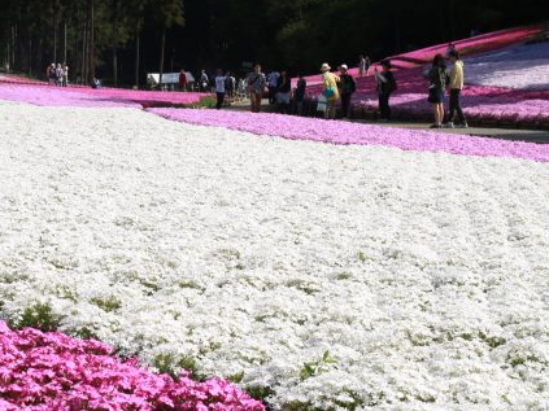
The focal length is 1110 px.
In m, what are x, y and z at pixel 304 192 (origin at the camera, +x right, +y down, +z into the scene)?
(0.49, -0.22, 18.68)

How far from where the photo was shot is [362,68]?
2579 inches

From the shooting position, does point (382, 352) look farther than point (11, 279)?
No

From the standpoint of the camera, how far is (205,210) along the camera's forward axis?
1650cm

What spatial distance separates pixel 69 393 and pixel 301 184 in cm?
1163

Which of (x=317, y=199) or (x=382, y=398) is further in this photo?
(x=317, y=199)

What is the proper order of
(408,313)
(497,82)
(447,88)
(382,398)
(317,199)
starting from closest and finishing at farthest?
(382,398) → (408,313) → (317,199) → (447,88) → (497,82)

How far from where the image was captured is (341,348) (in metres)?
9.83

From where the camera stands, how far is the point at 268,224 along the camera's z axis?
15.5m

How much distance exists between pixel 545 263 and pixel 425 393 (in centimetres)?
527

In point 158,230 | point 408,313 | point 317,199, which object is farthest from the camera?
point 317,199

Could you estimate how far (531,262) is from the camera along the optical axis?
45.1ft

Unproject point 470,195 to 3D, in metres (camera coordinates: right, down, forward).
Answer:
(3.21, -0.18, 18.88)

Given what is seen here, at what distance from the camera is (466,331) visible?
1065cm

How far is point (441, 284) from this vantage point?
41.5 ft

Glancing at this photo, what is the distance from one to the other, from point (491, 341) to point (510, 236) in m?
5.14

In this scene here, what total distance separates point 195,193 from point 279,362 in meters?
9.10

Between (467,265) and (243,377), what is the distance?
500 cm

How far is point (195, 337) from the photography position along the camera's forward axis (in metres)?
10.00

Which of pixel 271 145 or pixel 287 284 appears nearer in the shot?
pixel 287 284

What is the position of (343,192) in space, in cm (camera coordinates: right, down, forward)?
(113, -22, 1880)

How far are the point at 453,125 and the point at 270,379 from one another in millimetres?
25912

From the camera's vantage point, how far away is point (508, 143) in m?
27.1
